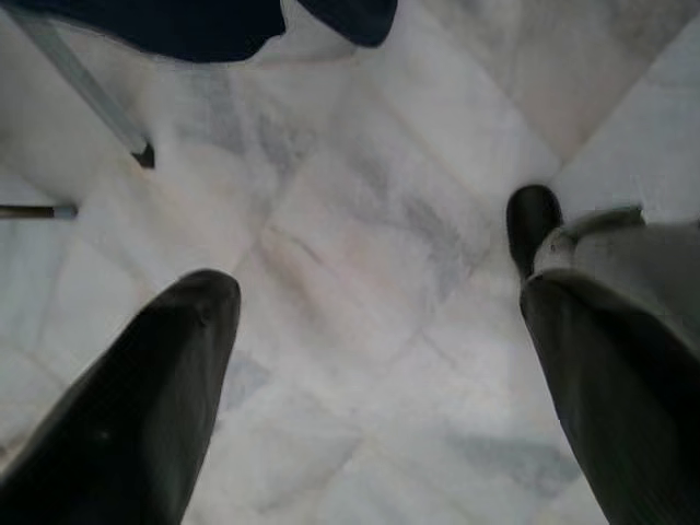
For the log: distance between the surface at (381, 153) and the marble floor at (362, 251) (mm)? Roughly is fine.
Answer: 138
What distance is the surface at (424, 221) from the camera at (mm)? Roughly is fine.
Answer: 620
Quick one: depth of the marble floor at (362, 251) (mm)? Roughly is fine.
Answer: 643
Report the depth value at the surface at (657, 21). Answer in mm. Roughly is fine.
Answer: 532
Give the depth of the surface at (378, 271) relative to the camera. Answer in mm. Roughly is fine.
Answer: 645
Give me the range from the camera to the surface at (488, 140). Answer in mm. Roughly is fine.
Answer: 587
